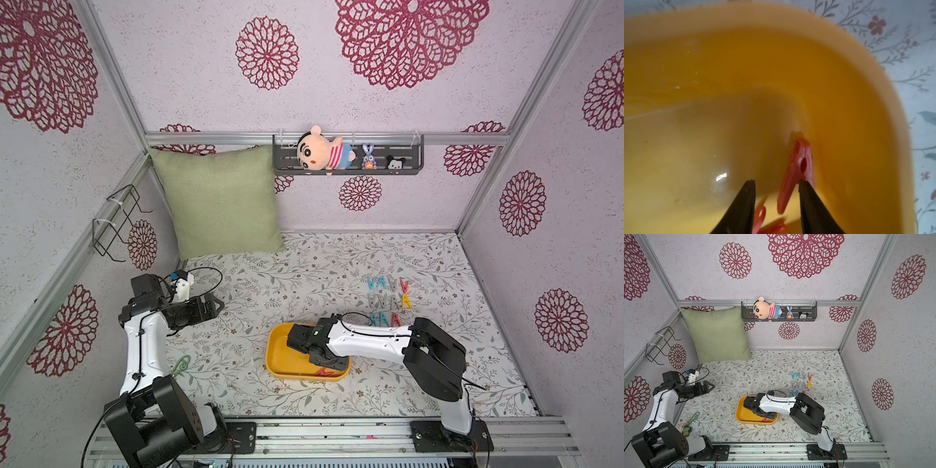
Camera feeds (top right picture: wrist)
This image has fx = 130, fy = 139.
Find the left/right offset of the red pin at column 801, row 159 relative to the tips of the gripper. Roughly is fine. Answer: 2 centimeters to the right.
